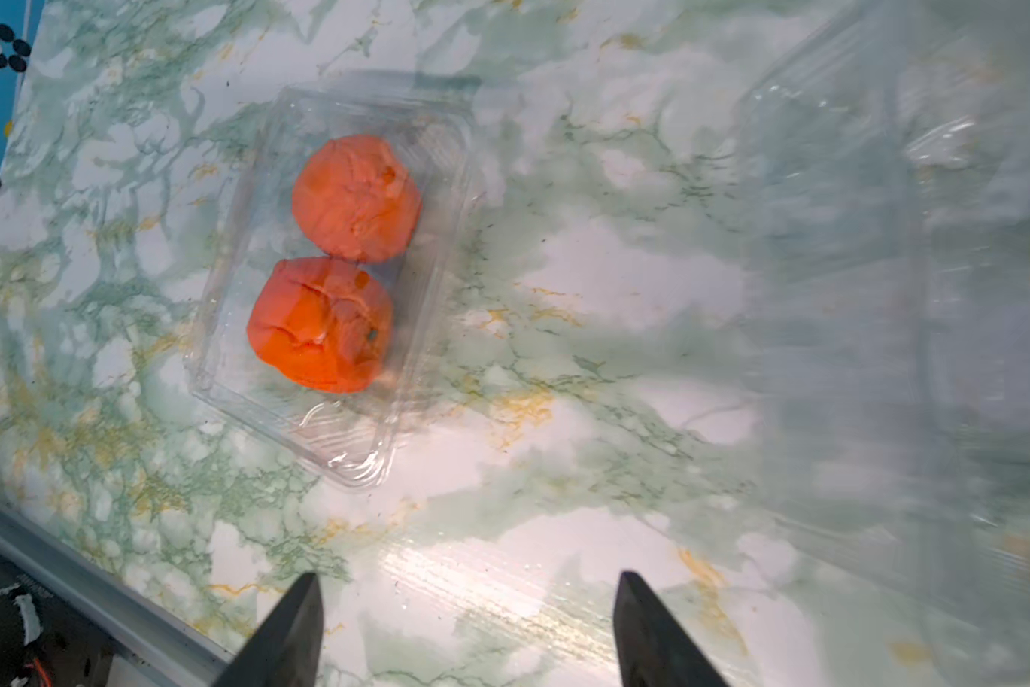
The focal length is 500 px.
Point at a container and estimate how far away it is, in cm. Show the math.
Position in the image: (332, 428)
Edge pixels: (292, 451), (385, 80)
Apparent size = sqrt((385 - 292)**2 + (451 - 80)**2) = 382 px
Actual size ~ 22.8 cm
Distance from the camera = focal length * actual size / apparent size = 500 * 22.8 / 382 = 29.8 cm
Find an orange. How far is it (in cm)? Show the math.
Position in the image: (317, 328)
Edge pixels: (256, 301), (388, 344)
Apparent size = sqrt((388 - 256)**2 + (344 - 301)**2) = 139 px
Actual size ~ 7.1 cm
Distance from the camera = focal length * actual size / apparent size = 500 * 7.1 / 139 = 25.5 cm
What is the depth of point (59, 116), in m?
0.482
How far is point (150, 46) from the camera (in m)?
0.440
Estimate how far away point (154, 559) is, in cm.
34.3
